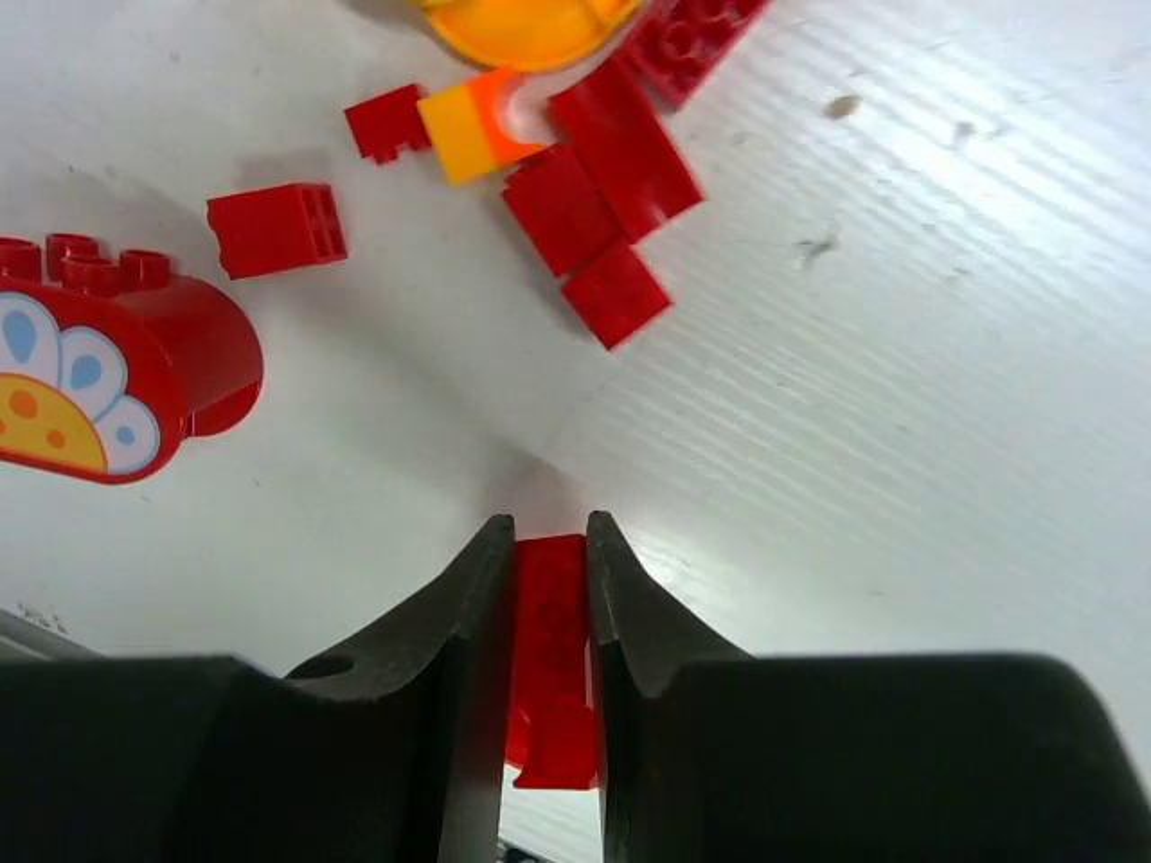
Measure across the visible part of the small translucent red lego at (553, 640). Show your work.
True size: about 4.7 cm
Opposite edges: (553, 536), (553, 790)
Apparent size = 790 - 536 = 254 px
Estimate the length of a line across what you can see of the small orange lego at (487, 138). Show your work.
True size: about 1.6 cm
Opposite edges: (466, 82), (499, 169)
Apparent size = sqrt((499 - 466)^2 + (169 - 82)^2) = 93 px
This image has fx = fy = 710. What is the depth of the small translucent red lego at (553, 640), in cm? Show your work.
Distance = focal length * true size / apparent size = 710 * 4.7 / 254 = 13.1 cm
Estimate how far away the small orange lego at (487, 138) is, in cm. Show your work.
Distance = focal length * true size / apparent size = 710 * 1.6 / 93 = 12.2 cm
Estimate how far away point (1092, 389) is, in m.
0.153
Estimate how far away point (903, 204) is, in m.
0.143
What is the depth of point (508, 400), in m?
0.162
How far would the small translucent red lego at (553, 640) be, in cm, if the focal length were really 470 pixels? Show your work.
Distance = focal length * true size / apparent size = 470 * 4.7 / 254 = 8.7 cm
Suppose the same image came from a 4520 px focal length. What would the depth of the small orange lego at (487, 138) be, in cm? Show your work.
Distance = focal length * true size / apparent size = 4520 * 1.6 / 93 = 77.8 cm
